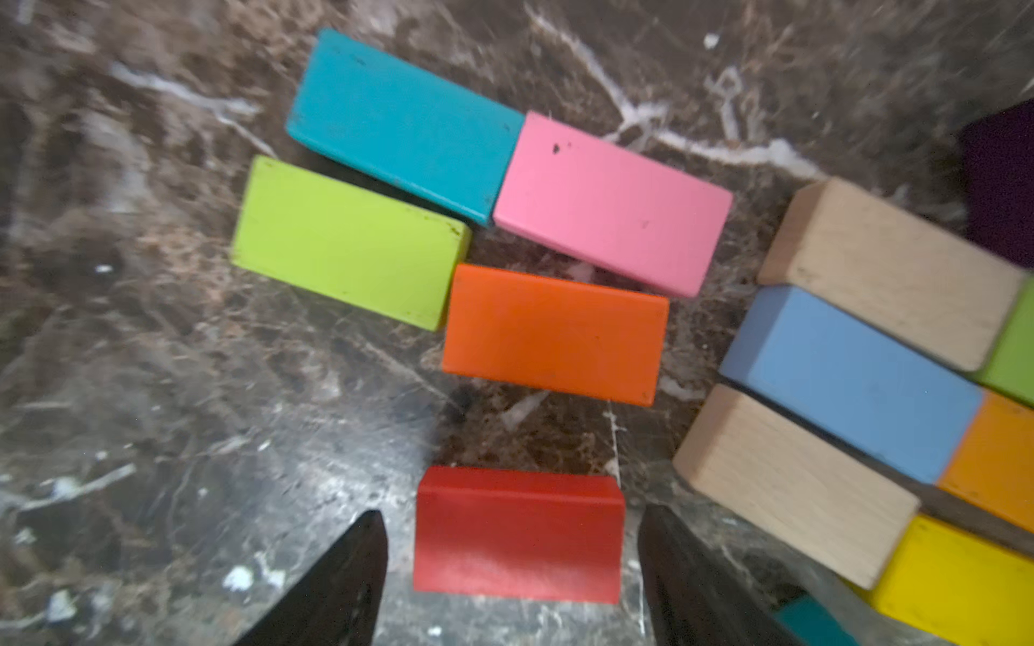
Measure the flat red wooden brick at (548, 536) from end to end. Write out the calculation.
Physical span: about 5.9 cm
Edges: (416, 529), (622, 540)
Apparent span = sqrt((622 - 416)^2 + (540 - 529)^2) = 206 px
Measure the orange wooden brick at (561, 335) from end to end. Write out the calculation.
Physical span: about 6.0 cm
Edges: (447, 316), (661, 353)
Apparent span = sqrt((661 - 447)^2 + (353 - 316)^2) = 217 px
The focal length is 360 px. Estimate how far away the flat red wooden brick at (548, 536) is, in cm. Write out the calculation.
Distance = focal length * physical span / apparent span = 360 * 5.9 / 206 = 10.3 cm
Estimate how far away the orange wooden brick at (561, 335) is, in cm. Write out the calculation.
Distance = focal length * physical span / apparent span = 360 * 6.0 / 217 = 10.0 cm
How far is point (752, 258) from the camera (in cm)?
11.3
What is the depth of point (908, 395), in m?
0.100
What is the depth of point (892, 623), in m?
0.119
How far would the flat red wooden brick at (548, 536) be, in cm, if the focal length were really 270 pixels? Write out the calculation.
Distance = focal length * physical span / apparent span = 270 * 5.9 / 206 = 7.7 cm
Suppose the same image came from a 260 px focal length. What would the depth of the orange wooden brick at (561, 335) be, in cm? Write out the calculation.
Distance = focal length * physical span / apparent span = 260 * 6.0 / 217 = 7.2 cm
